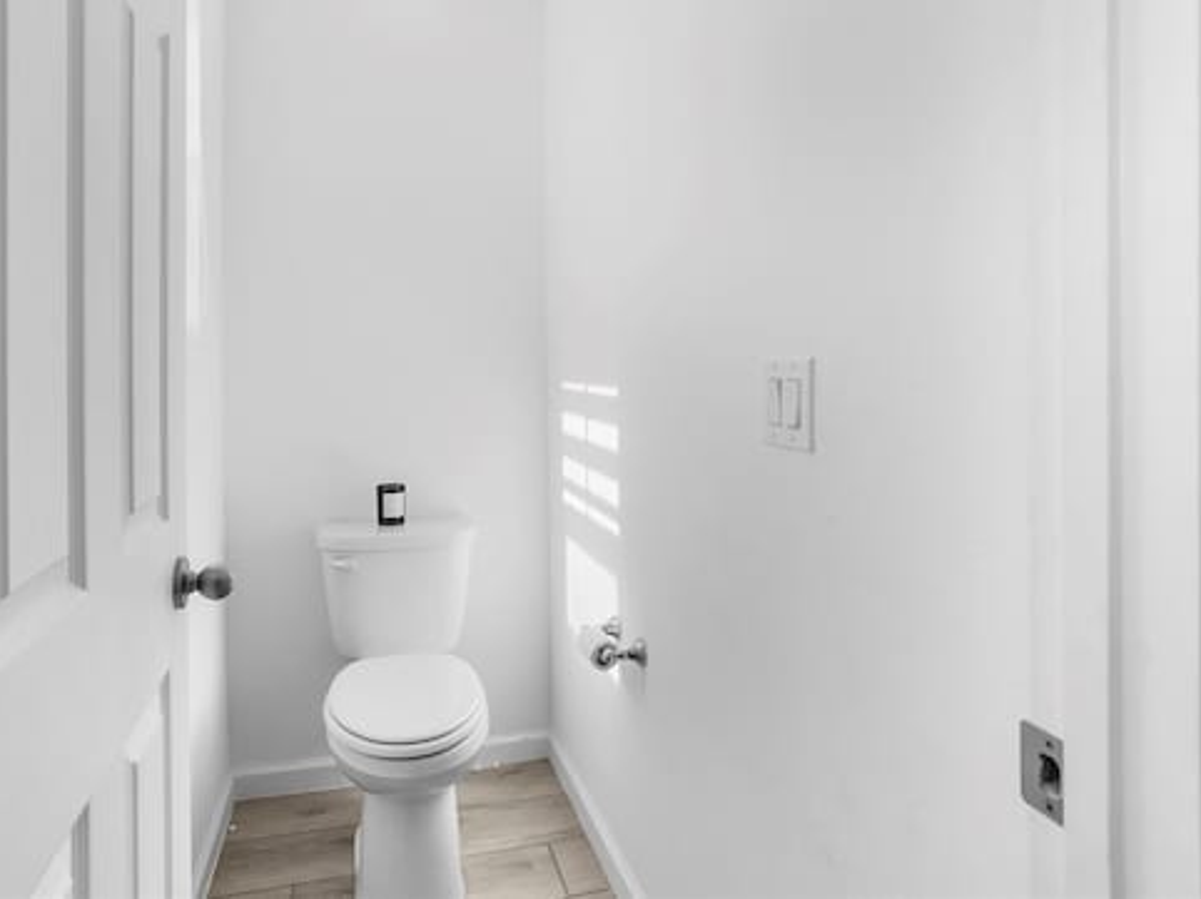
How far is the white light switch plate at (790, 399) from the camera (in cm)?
103.1
